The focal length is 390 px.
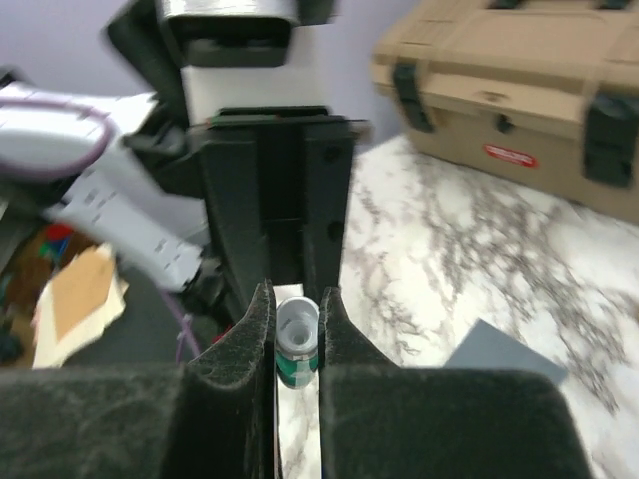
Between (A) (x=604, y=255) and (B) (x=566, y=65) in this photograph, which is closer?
(B) (x=566, y=65)

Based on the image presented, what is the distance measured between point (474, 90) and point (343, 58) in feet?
0.975

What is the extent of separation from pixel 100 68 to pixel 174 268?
35.2cm

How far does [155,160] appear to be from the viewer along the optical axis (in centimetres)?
27.3

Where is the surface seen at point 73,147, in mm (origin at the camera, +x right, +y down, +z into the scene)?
(-201, -75, 320)

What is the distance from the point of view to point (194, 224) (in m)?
0.912

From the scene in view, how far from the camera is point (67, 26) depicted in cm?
57.0

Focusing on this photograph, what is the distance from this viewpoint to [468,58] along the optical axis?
1.521 ft

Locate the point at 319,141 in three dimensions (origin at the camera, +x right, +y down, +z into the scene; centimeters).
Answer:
(0.0, -3.9, 15.7)

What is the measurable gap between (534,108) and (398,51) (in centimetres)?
20.8

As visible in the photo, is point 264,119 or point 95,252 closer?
point 264,119

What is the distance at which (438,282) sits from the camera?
1.809 feet

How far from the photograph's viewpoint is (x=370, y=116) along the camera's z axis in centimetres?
77.4

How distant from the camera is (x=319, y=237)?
170 millimetres

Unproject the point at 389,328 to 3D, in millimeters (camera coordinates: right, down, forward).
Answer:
(98, 124, 545)

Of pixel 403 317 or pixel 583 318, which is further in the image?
pixel 403 317

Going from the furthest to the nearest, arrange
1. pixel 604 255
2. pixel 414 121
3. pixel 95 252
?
pixel 95 252 → pixel 414 121 → pixel 604 255

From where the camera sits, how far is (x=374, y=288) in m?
0.594

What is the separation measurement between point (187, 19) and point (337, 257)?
0.104 meters

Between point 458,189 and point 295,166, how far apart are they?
20.14 inches

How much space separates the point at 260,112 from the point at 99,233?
0.385 meters

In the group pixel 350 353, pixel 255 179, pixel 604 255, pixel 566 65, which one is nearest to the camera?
pixel 350 353

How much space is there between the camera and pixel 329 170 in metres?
0.163
